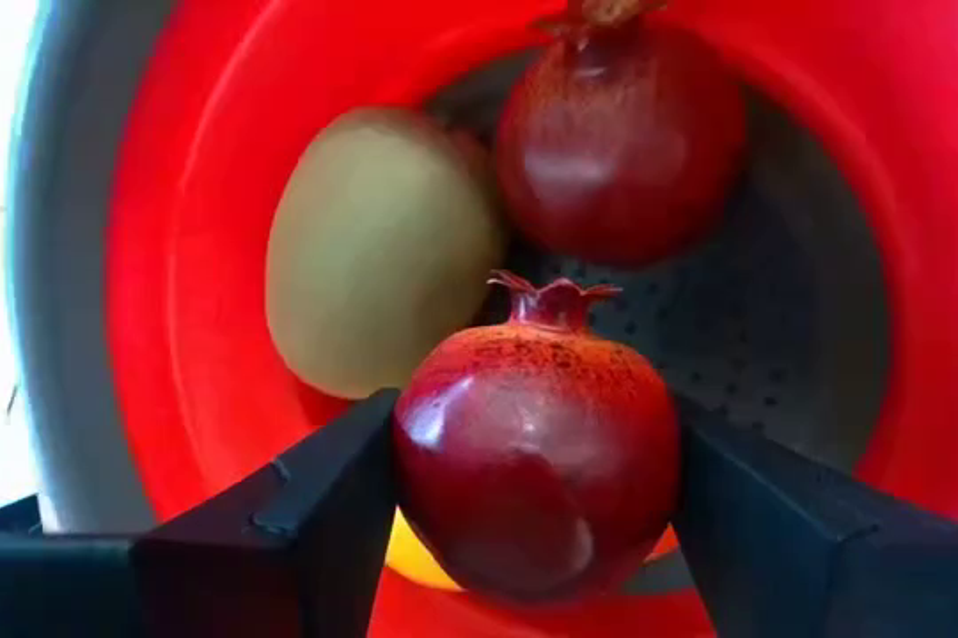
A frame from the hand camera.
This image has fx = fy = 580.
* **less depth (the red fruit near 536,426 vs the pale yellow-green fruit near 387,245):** the red fruit
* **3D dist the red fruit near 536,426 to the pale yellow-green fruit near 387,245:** 6 centimetres
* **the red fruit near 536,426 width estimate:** 4 centimetres
